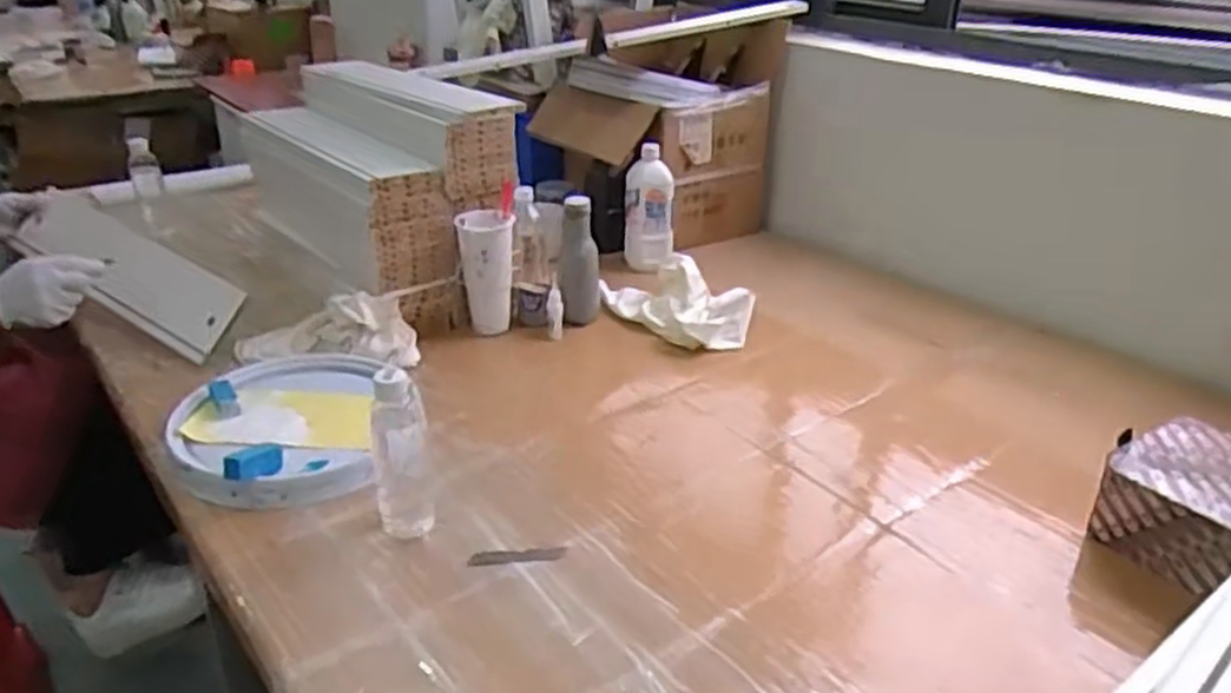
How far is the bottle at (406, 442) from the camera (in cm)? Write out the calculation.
Edge pixels: (392, 365), (409, 539)
Real span ≈ 18.3 cm
Apparent span = sqrt((409 - 392)^2 + (539 - 365)^2) = 175 px
Focal length ≈ 900 px
Distance from the camera = focal length * real span / apparent span = 900 * 18.3 / 175 = 94.1 cm
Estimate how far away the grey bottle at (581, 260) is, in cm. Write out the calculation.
Edge pixels: (575, 195), (580, 326)
Real span ≈ 20.6 cm
Apparent span = sqrt((580 - 575)^2 + (326 - 195)^2) = 131 px
Distance from the camera = focal length * real span / apparent span = 900 * 20.6 / 131 = 141.5 cm
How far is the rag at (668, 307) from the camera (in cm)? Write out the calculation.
Edge pixels: (600, 280), (738, 349)
Real span ≈ 24.6 cm
Apparent span = sqrt((738 - 600)^2 + (349 - 280)^2) = 154 px
Distance from the camera = focal length * real span / apparent span = 900 * 24.6 / 154 = 143.8 cm
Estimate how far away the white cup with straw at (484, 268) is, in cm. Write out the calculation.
Edge pixels: (504, 183), (503, 332)
Real span ≈ 23.0 cm
Apparent span = sqrt((504 - 503)^2 + (332 - 183)^2) = 149 px
Distance from the camera = focal length * real span / apparent span = 900 * 23.0 / 149 = 138.9 cm
